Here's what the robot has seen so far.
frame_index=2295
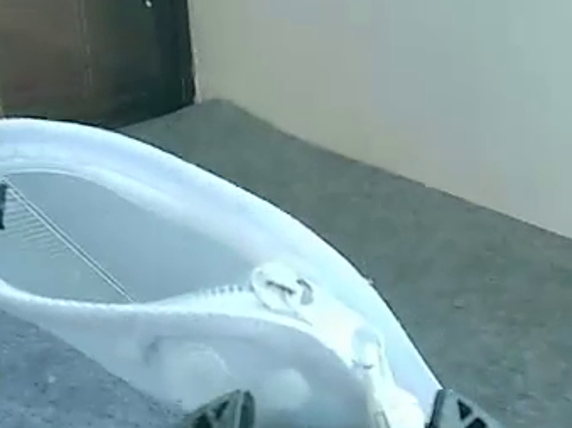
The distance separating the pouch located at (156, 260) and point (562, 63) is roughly 37.0 centimeters.
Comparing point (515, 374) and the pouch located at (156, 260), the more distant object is point (515, 374).
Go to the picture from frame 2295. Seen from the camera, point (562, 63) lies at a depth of 48.5 centimeters.
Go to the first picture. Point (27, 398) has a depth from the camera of 38.0 centimeters.
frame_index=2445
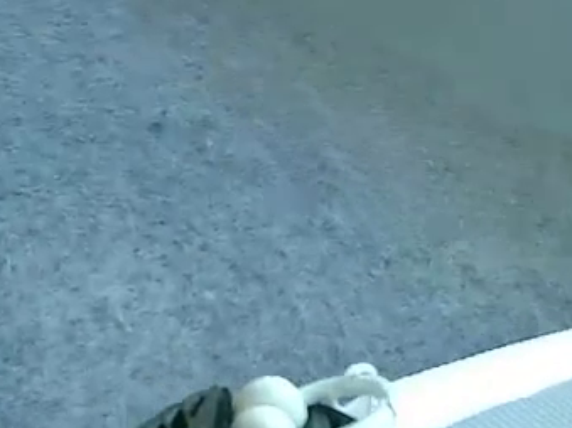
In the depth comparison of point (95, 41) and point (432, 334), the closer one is point (432, 334).
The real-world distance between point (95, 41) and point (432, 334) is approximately 29.4 centimeters.
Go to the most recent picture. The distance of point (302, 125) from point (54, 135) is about 13.3 centimeters.
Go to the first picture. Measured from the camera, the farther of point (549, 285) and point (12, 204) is point (549, 285).
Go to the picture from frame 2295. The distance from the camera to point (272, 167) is 62.7 centimeters.
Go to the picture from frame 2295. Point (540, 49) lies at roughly 49.4 centimeters from the camera.
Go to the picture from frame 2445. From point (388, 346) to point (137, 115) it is 20.1 centimeters.
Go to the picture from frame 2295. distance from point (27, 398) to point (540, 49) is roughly 37.2 centimeters
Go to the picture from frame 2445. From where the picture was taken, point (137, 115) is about 42.4 centimeters away.
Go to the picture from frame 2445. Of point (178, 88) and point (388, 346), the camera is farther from point (178, 88).
